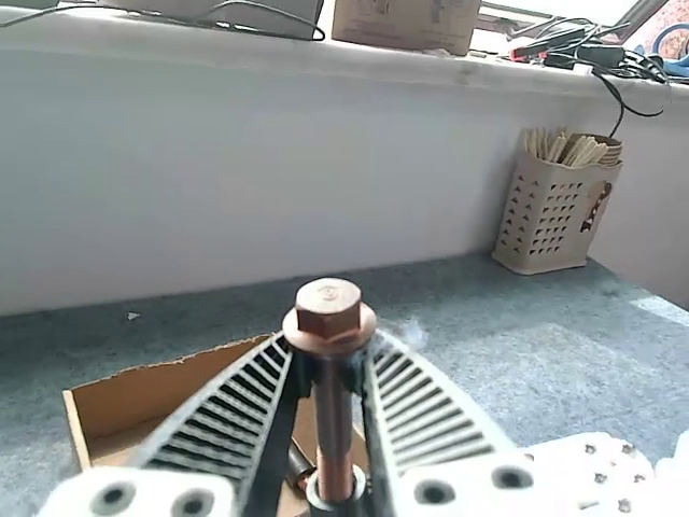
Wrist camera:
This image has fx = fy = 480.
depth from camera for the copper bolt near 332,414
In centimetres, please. 12.5cm
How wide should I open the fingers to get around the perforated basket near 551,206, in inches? 5.5in
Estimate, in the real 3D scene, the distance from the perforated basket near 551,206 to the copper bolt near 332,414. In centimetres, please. 59.0cm
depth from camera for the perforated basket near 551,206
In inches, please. 25.1in
